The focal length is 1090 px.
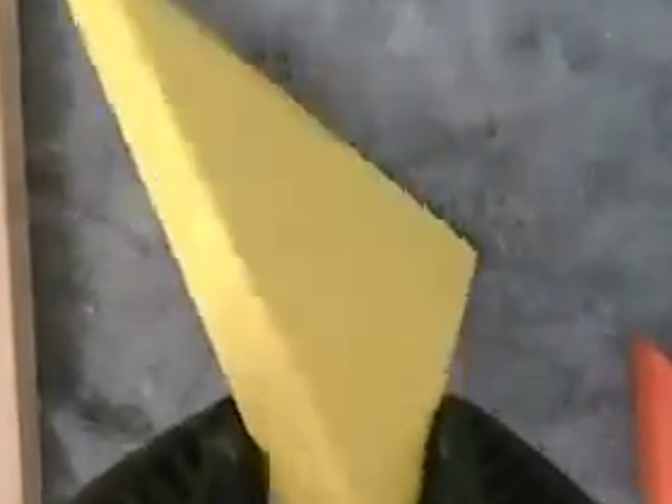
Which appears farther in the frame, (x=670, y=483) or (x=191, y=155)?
(x=670, y=483)

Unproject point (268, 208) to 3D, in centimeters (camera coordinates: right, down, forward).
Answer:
(-0.8, -0.5, 12.9)

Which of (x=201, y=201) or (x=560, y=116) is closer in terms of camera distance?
(x=201, y=201)

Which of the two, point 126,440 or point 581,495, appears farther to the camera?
point 126,440

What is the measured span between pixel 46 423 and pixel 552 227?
79 millimetres

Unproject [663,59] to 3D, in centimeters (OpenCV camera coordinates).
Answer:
(4.5, -2.6, 15.0)

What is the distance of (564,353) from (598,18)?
1.86 inches

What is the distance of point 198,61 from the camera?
13.8 cm

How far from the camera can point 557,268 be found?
6.11 inches

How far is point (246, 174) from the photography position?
0.130 m

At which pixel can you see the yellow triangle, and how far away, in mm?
(287,283), 124 mm

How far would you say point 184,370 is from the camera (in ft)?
0.521

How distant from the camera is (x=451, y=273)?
141mm

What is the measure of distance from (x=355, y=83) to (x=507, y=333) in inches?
1.64

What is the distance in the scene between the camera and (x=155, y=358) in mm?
159

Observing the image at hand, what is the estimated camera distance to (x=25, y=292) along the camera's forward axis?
0.502 ft

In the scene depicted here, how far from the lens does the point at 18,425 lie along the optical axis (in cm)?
15.4

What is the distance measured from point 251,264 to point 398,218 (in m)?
0.026
